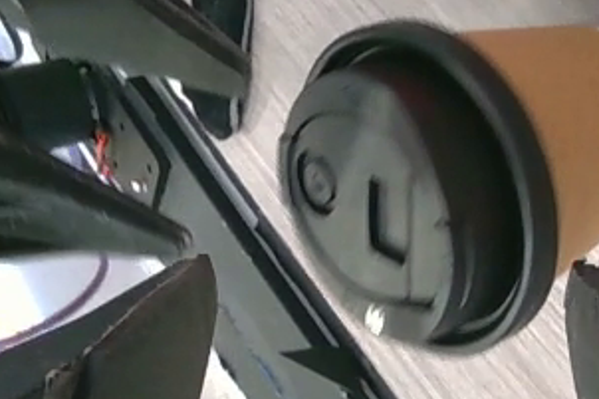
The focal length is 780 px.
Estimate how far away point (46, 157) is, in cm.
18.1
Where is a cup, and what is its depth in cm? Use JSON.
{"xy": [457, 165], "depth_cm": 17.4}
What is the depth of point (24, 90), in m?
0.513
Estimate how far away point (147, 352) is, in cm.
11.2
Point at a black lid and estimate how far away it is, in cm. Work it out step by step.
Position in the image: (413, 171)
Endpoints: (358, 33), (479, 345)
Size in pixels = √((479 - 358)² + (345 - 33)²) = 335 px
Actual size ≈ 8.3 cm
Distance = focal length × actual size / size in pixels = 780 × 8.3 / 335 = 19.3 cm
